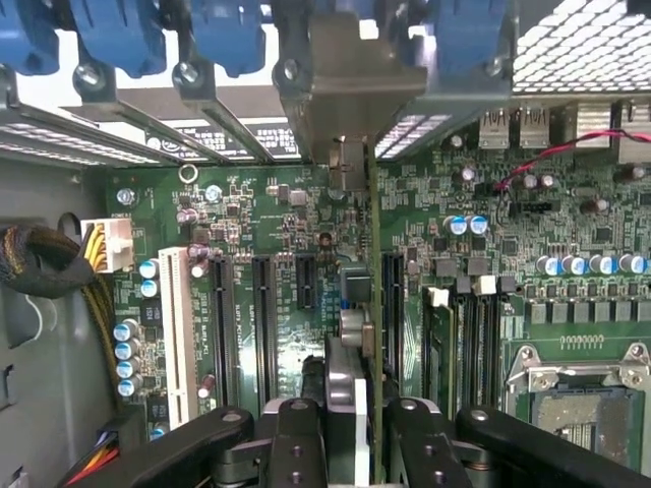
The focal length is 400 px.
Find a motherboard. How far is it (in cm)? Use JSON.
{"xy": [254, 215], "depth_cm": 19.1}
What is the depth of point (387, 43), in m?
0.078
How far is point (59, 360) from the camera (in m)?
0.165
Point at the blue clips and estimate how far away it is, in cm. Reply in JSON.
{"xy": [225, 29], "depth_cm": 6.8}
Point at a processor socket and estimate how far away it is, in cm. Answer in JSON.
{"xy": [581, 417], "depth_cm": 19.9}
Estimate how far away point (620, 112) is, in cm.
16.0
